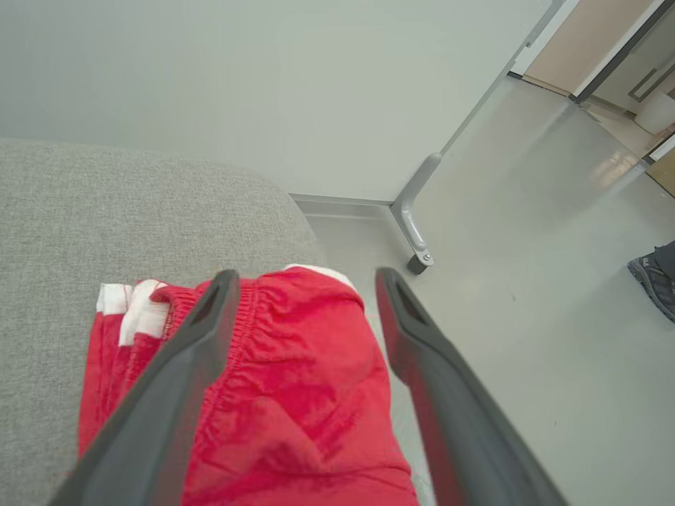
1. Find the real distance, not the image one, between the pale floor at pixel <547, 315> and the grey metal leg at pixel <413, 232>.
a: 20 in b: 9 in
a: 20 in
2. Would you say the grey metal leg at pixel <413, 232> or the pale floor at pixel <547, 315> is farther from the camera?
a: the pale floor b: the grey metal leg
a: the pale floor
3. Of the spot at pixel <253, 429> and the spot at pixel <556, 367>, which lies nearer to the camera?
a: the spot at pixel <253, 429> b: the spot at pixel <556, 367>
a: the spot at pixel <253, 429>
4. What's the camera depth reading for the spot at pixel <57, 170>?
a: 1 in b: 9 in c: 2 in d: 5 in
b: 9 in
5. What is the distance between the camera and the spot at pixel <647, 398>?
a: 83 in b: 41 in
b: 41 in
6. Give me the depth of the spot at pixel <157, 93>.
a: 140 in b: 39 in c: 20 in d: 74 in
c: 20 in
